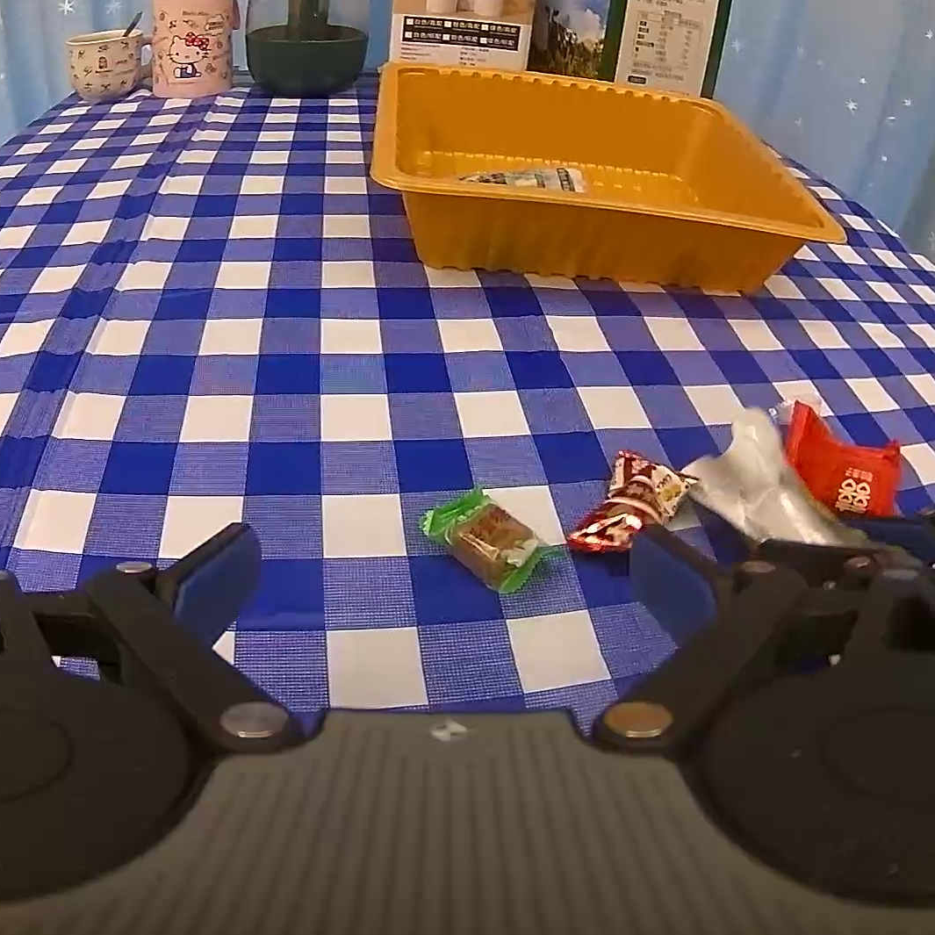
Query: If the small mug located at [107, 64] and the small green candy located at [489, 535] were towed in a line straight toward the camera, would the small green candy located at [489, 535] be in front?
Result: yes
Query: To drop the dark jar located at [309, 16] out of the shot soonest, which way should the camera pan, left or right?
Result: right
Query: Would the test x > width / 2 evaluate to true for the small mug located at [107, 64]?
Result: no
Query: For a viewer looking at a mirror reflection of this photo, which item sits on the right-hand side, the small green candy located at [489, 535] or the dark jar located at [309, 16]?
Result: the dark jar
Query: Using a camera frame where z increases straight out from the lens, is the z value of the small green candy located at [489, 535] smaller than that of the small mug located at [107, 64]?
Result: yes
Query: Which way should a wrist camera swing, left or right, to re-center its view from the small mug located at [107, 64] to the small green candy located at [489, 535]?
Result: right
